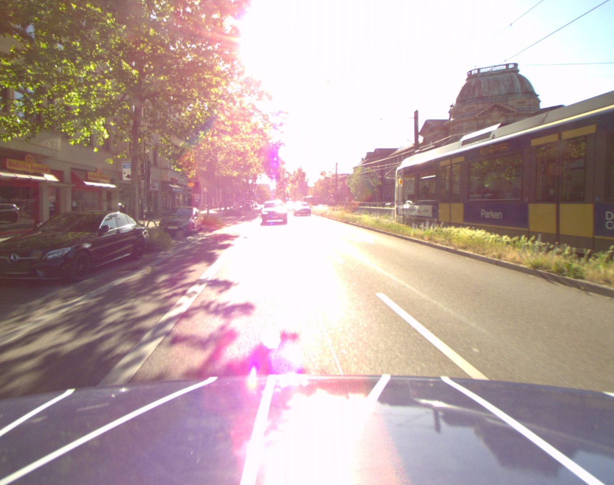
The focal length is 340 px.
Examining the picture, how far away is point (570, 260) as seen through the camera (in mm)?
7259

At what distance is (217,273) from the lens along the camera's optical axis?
8219 mm

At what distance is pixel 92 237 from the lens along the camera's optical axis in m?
7.27

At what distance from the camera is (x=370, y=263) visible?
8.64 meters

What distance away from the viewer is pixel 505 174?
355 inches

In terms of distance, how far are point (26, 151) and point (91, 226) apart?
7474mm

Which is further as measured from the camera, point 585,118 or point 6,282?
point 585,118

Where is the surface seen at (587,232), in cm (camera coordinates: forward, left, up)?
(693, -520, 24)

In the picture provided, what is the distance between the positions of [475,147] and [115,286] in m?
10.3

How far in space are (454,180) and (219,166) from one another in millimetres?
19381

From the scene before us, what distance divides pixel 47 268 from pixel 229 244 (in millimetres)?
7802

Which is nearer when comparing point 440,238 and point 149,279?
point 149,279

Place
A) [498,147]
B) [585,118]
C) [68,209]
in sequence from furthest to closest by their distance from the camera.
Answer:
[68,209], [498,147], [585,118]

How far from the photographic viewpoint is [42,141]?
13724 millimetres

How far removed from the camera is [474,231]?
1047cm

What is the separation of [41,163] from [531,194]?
19.3 meters

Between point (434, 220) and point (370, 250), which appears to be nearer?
point (370, 250)

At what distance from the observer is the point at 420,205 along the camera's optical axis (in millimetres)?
13979

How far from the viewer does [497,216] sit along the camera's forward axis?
943 centimetres

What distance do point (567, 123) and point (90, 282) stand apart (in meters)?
10.6

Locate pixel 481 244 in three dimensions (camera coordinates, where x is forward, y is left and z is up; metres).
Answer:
(9.11, -4.35, 0.02)

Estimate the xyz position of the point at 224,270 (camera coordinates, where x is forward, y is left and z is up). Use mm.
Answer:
(8536, 2147, -682)

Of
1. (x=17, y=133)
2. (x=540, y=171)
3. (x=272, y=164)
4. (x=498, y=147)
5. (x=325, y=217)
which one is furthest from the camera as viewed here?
(x=272, y=164)
